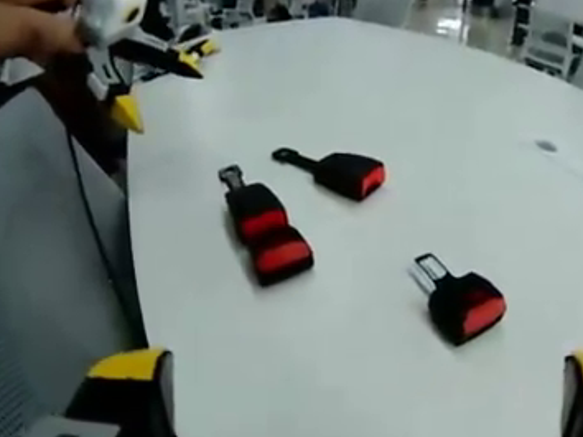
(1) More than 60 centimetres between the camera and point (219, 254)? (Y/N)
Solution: N.
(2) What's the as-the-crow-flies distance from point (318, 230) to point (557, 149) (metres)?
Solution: roughly 0.441 metres
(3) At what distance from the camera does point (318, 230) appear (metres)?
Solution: Maybe 0.344 metres.
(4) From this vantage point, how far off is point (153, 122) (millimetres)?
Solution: Point (153, 122) sits about 613 millimetres away.
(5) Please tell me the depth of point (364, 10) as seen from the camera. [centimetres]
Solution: Its depth is about 162.5 centimetres.
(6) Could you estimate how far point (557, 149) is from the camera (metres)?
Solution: About 0.444 metres.
